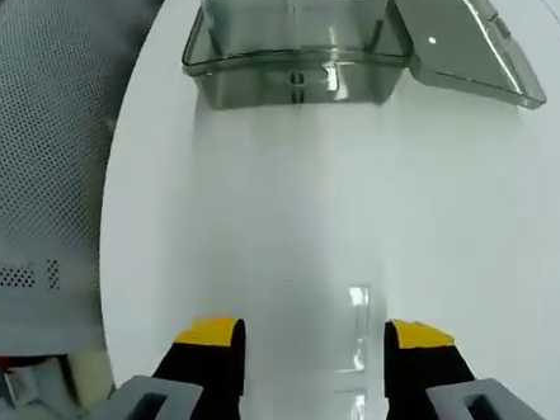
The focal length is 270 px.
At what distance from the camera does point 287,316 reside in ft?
0.42

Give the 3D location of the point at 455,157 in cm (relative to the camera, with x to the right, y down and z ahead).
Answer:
(10.5, -3.1, 13.5)

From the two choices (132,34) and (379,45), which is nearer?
(379,45)

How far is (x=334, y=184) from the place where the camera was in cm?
14.0

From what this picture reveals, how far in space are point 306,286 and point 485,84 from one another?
0.15 m

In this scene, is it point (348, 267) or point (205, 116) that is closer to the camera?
point (348, 267)

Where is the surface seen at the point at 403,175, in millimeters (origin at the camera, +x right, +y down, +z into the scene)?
(68, -19, 137)

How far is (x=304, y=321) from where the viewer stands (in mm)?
127

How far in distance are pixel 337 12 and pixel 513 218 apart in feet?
0.56

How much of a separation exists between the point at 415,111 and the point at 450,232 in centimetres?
7.8

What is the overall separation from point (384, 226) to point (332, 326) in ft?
0.19

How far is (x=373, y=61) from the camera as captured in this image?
10.5 centimetres

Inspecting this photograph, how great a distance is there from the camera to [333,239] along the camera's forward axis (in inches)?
5.27

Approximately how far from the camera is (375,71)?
0.11 metres

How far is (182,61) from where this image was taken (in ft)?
0.36

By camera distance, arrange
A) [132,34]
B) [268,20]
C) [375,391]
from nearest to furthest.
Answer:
1. [375,391]
2. [268,20]
3. [132,34]

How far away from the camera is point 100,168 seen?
0.565ft

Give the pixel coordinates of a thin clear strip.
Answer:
(358, 330)
